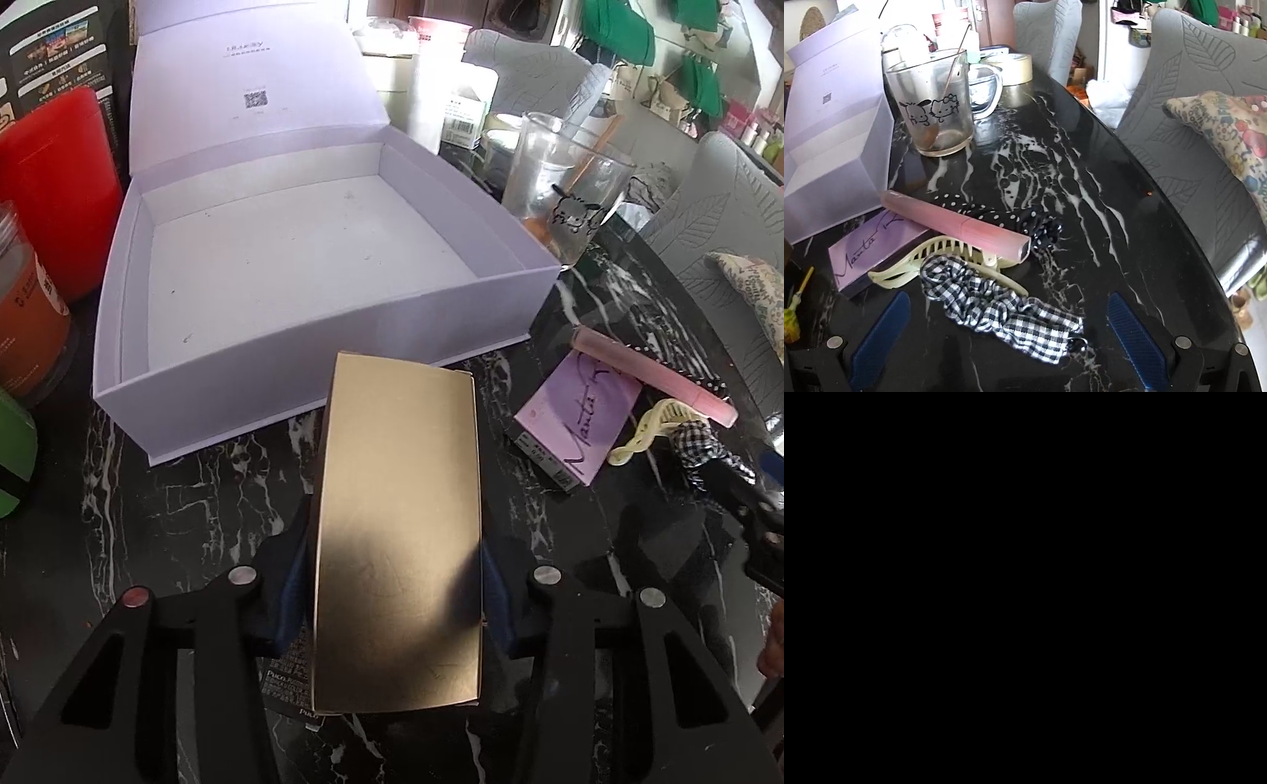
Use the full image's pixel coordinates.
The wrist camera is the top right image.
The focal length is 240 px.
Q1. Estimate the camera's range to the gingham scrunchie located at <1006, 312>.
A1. ~11.1 centimetres

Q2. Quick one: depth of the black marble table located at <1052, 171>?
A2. ~22.9 centimetres

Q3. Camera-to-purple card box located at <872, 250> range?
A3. ~14.9 centimetres

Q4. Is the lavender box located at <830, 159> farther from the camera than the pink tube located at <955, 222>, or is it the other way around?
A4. the lavender box

